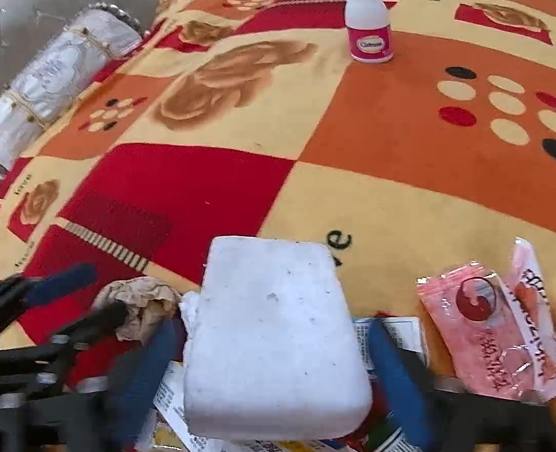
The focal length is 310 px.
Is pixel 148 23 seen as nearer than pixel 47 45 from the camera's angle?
No

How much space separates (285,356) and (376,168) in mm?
172

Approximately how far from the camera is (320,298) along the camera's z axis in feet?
0.38

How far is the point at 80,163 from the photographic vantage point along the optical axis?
1.473 ft

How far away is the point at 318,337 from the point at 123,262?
20.8 cm

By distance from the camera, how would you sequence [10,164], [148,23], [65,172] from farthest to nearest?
[148,23]
[10,164]
[65,172]

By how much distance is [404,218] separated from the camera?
7.81 inches

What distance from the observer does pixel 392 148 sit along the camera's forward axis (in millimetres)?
231

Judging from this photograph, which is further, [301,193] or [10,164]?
[10,164]

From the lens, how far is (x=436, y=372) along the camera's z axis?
0.14m

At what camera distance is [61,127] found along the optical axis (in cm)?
58.3

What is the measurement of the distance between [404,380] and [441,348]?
0.09m

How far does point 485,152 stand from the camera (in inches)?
8.06

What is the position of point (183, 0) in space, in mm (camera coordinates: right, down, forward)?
(-271, -679, 733)

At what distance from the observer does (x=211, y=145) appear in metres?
0.29

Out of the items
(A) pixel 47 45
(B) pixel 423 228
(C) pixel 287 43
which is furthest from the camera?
(A) pixel 47 45

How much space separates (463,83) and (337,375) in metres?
0.30

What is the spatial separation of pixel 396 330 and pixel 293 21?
17.98 inches

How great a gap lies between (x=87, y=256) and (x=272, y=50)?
32.8 centimetres

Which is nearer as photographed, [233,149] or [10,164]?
[233,149]

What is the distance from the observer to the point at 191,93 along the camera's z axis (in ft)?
1.19

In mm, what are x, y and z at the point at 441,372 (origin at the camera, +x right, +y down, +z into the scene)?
(90, 78, 142)

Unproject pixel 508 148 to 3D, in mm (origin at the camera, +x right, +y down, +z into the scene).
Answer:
(187, -65, 200)
